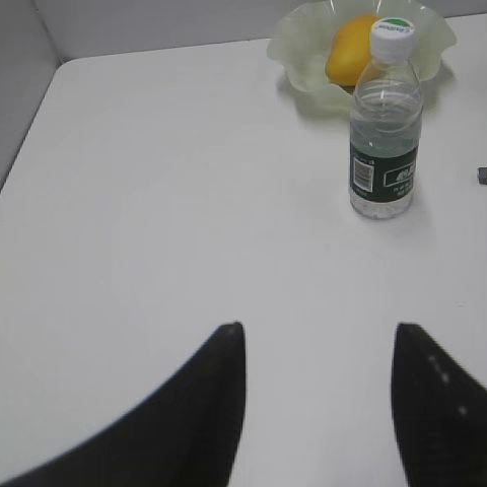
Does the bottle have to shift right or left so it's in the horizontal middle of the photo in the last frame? Left
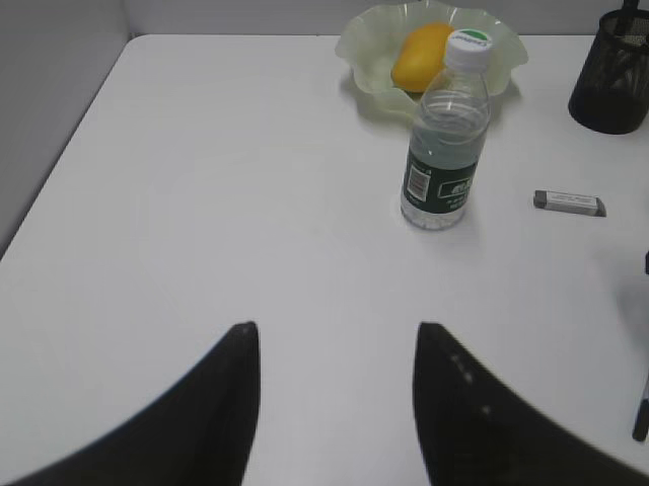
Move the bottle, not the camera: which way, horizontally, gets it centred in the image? Left
